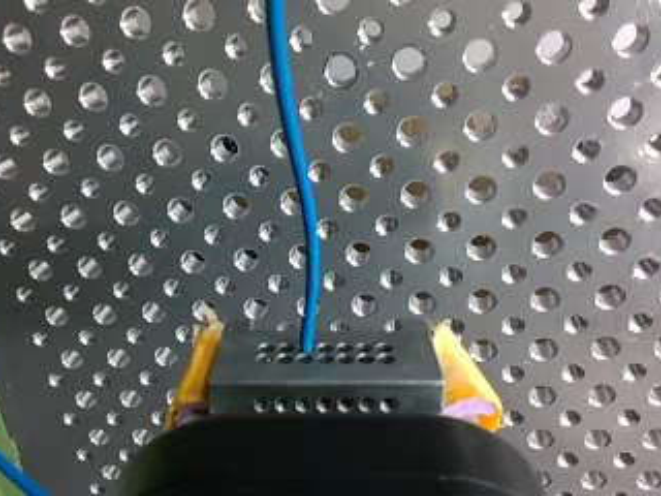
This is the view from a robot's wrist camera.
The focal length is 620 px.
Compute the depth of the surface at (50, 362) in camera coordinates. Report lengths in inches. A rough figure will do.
10 in
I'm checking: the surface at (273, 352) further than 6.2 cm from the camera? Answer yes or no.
Yes
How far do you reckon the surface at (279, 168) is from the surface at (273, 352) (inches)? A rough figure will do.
4 in
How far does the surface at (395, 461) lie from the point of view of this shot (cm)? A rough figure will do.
8 cm
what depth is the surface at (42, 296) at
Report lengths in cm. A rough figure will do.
24 cm
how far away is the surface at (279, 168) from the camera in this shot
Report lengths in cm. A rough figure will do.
20 cm
